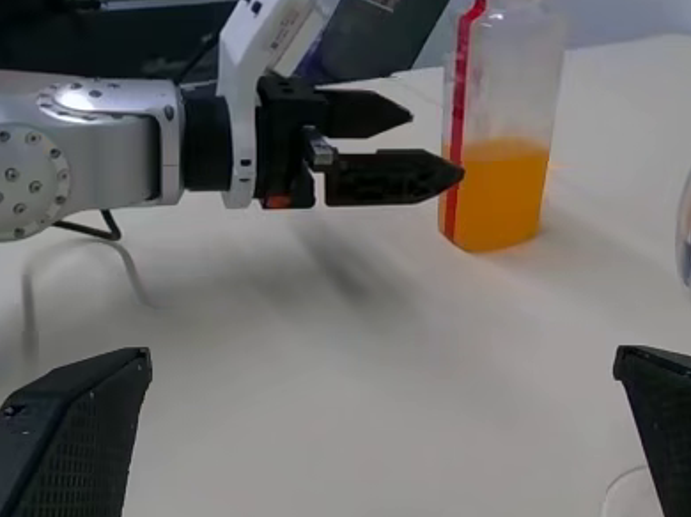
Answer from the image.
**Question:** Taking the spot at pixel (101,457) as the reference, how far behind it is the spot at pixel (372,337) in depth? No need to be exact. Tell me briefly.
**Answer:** Estimated 295mm.

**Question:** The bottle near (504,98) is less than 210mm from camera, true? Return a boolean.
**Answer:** False

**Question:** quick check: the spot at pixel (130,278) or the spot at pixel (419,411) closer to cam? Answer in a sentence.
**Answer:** The spot at pixel (419,411) is closer to the camera.

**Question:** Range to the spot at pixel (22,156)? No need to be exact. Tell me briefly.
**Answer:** Close to 308mm.

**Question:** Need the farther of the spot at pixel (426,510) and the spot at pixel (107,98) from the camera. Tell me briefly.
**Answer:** The spot at pixel (107,98).

